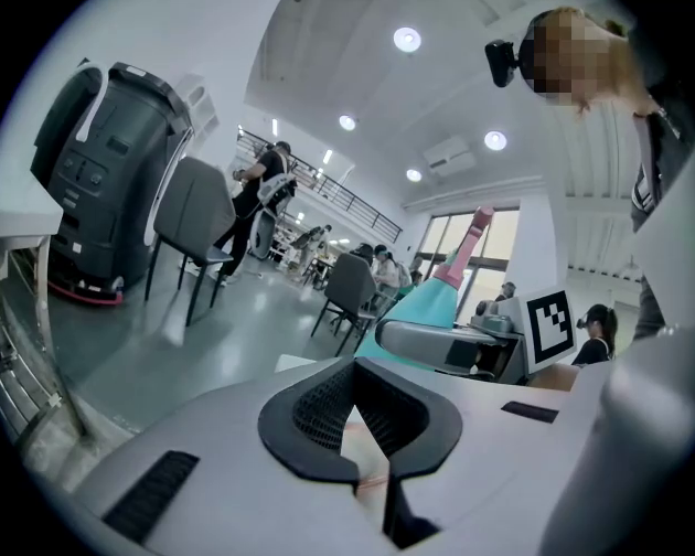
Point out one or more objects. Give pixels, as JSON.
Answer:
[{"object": "bottle", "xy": [428, 308]}]

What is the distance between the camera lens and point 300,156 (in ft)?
17.489

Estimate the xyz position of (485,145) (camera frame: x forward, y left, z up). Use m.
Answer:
(2.914, -3.672, 3.556)

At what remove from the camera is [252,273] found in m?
2.550

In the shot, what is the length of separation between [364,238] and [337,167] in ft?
10.059

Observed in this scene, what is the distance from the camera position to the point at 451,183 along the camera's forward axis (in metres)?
4.850

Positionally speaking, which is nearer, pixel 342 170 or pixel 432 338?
pixel 432 338

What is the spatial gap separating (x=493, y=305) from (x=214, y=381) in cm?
94.7

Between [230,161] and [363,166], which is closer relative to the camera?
[230,161]

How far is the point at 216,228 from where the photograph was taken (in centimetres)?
63.7

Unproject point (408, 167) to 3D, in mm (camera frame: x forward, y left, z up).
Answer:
(5381, -2286, 4184)

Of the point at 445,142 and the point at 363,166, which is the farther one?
the point at 363,166

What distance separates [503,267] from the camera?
319.4 centimetres

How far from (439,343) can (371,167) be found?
7231 mm

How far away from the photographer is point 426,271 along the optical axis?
17.816 feet

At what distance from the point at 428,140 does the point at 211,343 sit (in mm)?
6616

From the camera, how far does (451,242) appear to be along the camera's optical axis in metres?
4.942

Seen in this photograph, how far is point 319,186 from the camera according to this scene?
581.0cm
